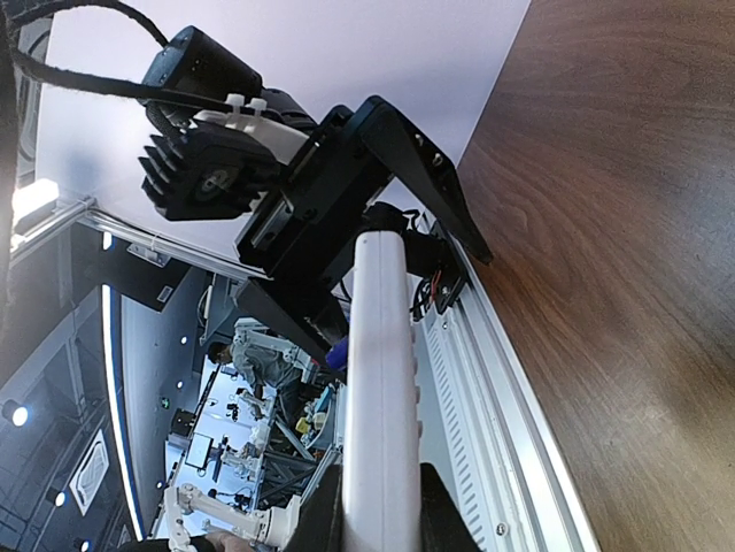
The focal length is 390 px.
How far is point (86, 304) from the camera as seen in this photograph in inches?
136.57

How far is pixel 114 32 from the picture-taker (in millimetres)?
562

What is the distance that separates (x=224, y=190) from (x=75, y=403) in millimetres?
4877

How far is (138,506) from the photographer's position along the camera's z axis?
420.2 cm

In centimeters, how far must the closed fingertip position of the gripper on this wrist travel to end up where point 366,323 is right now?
4.2

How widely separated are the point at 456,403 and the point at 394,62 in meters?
0.556

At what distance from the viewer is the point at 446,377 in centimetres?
44.1

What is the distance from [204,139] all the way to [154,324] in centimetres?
499.3

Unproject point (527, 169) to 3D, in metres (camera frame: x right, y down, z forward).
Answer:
(0.175, -0.117, 0.407)

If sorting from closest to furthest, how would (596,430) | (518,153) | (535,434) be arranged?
(596,430) < (535,434) < (518,153)

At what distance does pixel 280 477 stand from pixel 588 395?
3.445 meters

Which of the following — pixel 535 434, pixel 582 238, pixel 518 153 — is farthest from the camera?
pixel 518 153

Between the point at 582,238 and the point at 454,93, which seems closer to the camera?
the point at 582,238

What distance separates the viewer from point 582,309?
26.2 cm

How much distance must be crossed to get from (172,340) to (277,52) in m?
4.907

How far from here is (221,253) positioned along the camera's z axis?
0.794m

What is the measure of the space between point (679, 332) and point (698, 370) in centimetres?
2.7

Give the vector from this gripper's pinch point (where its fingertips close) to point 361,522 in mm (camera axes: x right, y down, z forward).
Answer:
(-4, -8, -29)

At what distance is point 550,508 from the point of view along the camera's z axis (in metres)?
0.214

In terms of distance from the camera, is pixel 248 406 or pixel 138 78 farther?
pixel 248 406

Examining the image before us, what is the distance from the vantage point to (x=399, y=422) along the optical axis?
0.079 m

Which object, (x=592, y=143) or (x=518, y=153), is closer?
(x=592, y=143)

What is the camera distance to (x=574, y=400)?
238mm

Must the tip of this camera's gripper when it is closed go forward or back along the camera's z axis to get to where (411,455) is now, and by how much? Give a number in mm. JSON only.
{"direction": "back", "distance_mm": 18}

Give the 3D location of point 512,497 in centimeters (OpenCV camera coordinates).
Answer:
(10.8, 17.3, 25.4)

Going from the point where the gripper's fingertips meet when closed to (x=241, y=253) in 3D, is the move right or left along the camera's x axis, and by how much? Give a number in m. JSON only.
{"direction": "left", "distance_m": 0.074}

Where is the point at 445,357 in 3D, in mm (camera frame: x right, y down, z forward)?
(88, 102, 463)
